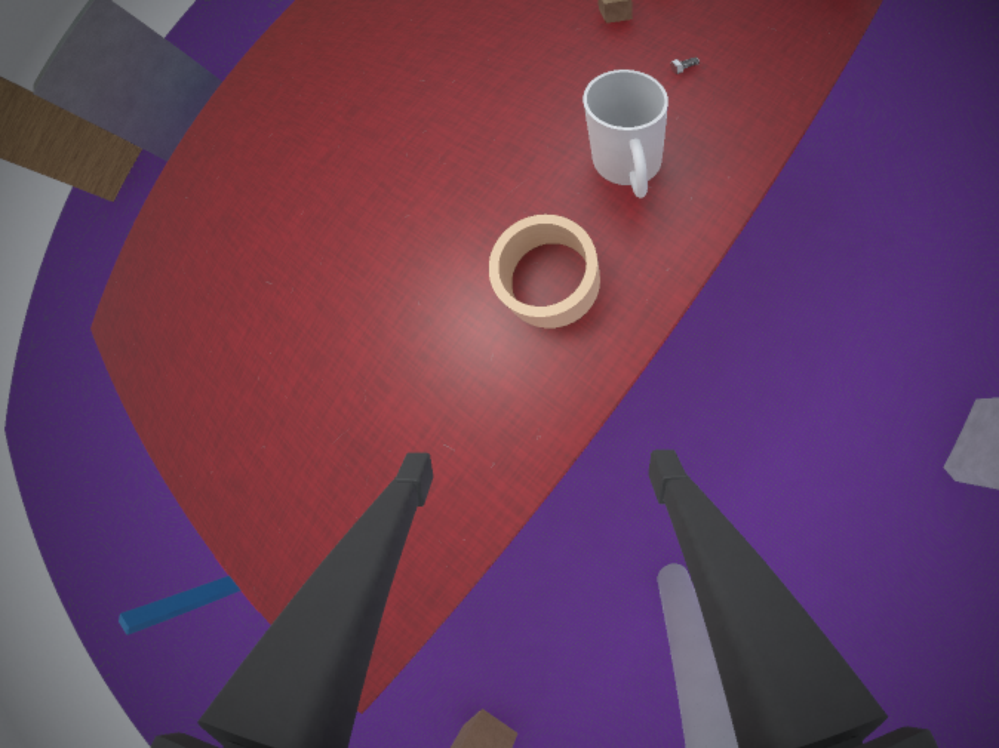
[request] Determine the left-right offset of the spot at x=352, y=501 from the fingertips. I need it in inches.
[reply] left: 7.9 in
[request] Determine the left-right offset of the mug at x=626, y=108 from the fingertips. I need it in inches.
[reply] right: 3.3 in
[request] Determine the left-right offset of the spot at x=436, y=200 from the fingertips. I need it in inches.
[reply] left: 4.3 in
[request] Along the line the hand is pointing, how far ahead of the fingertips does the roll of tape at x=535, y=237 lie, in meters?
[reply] approximately 0.290 m
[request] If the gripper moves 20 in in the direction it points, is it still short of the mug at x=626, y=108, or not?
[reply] no
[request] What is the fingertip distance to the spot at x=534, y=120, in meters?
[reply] approximately 0.422 m
